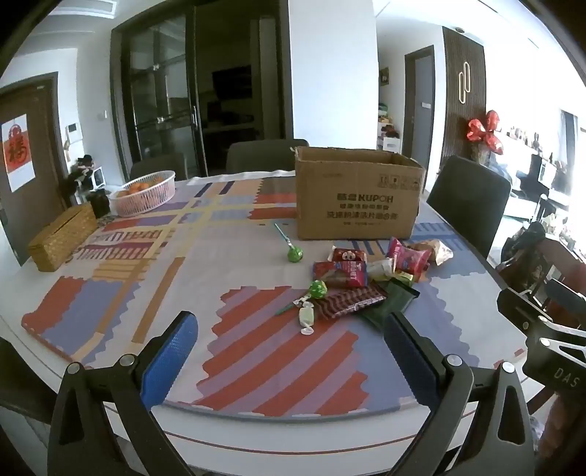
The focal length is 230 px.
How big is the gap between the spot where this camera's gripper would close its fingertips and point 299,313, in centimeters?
14.7

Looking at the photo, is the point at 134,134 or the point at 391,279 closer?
the point at 391,279

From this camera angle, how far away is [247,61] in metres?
1.293

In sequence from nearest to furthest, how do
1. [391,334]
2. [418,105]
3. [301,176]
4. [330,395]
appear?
1. [391,334]
2. [330,395]
3. [301,176]
4. [418,105]

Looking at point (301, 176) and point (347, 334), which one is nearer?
point (347, 334)

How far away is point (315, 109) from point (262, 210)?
1157mm

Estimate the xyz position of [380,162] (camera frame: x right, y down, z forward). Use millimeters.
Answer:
(204, -196, 456)

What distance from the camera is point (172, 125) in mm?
1452

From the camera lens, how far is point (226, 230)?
1.526 feet

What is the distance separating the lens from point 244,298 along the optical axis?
12.16 inches

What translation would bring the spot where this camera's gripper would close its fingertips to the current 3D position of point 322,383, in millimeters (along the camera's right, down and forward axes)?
(34, 104, 72)

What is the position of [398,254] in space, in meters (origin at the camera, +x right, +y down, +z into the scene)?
(0.170, 0.009, 0.325)

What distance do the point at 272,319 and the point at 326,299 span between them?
0.247 ft

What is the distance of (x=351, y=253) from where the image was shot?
354mm

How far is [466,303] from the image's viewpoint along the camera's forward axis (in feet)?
0.867

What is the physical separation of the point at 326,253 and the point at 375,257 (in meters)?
0.086

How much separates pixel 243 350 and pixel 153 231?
0.404 meters

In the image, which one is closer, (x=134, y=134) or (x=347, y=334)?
(x=347, y=334)

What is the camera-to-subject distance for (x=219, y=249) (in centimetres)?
40.9

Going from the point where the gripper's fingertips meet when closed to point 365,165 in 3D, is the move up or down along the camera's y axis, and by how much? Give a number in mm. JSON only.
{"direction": "up", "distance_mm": 169}

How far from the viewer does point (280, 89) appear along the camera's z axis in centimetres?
127.1

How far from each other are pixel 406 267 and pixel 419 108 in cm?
370.5

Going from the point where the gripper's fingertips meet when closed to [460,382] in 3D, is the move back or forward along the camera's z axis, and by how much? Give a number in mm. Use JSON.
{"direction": "back", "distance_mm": 83}

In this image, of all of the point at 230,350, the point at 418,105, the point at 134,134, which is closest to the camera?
the point at 230,350

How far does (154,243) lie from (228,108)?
1.612 m

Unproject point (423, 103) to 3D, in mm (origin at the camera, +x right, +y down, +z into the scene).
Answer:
(2049, -2244, 2472)

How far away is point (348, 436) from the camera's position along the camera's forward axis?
150 millimetres
